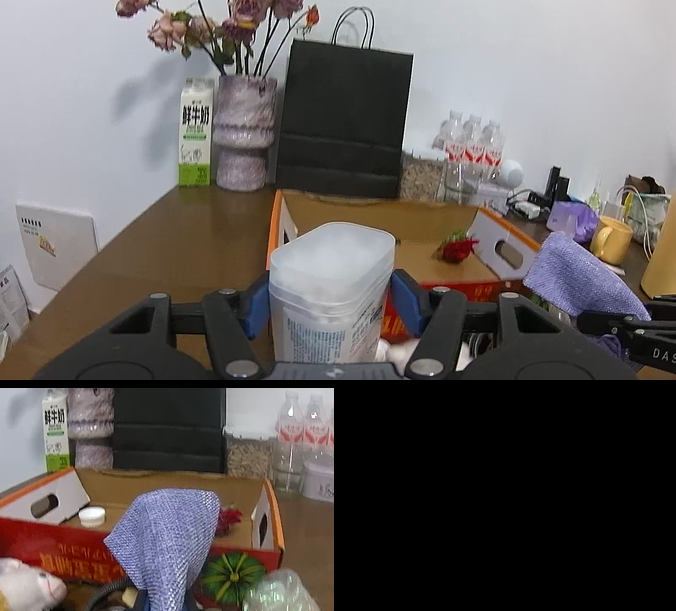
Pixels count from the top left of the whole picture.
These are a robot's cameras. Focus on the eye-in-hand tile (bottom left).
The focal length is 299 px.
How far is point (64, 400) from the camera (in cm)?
70.3
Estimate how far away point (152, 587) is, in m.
0.121
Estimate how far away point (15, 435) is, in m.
0.892
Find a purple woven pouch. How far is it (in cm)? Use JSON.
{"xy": [164, 541], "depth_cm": 13.9}
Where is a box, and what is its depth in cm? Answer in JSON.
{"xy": [164, 480], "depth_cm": 46.9}
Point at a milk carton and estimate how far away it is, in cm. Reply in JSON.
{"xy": [55, 433], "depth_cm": 73.6}
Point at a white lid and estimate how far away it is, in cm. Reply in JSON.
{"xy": [91, 516], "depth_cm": 43.8}
